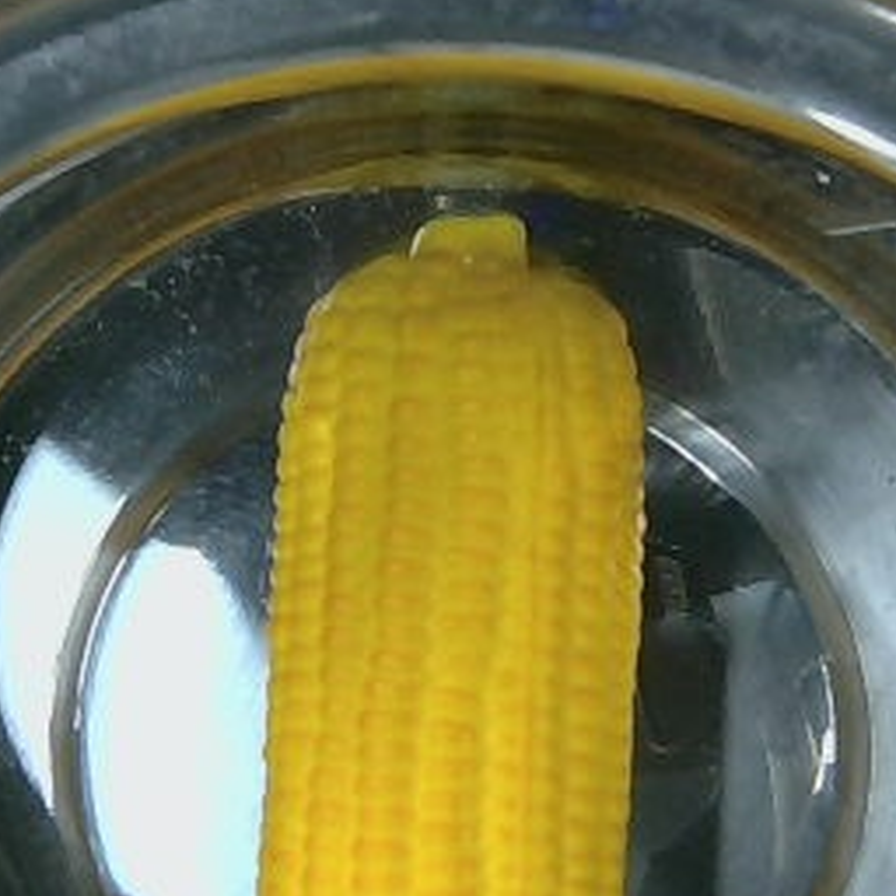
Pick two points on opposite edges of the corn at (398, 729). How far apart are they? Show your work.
Real size ≈ 4.7 cm
Edge pixels: (272, 724), (629, 740)
Apparent size = sqrt((629 - 272)^2 + (740 - 724)^2) = 357 px
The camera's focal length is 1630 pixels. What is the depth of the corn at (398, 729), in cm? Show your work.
Distance = focal length * real size / apparent size = 1630 * 4.7 / 357 = 21.5 cm
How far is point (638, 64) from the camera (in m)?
0.16
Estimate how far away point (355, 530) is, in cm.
21.0
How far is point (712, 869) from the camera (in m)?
0.27
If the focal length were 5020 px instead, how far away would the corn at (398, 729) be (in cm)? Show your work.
Distance = focal length * real size / apparent size = 5020 * 4.7 / 357 = 66.1 cm
